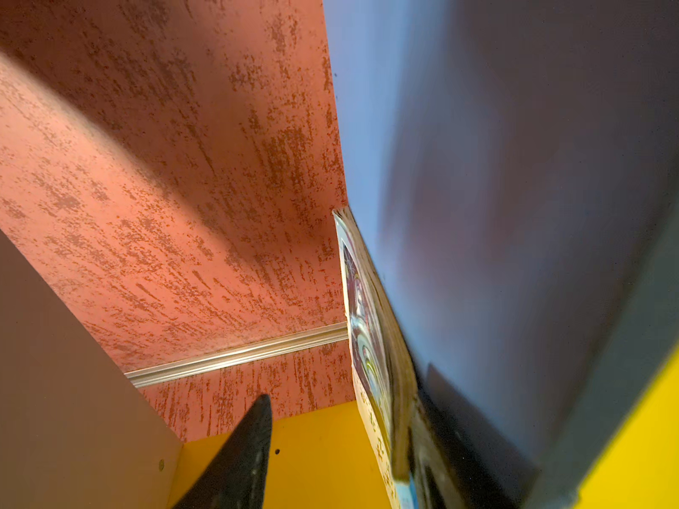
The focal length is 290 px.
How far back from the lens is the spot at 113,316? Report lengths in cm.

50.2 cm

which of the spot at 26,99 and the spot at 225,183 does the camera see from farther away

the spot at 225,183

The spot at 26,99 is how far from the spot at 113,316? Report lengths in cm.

38.4 cm

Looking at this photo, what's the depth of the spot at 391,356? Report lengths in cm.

12.0 cm

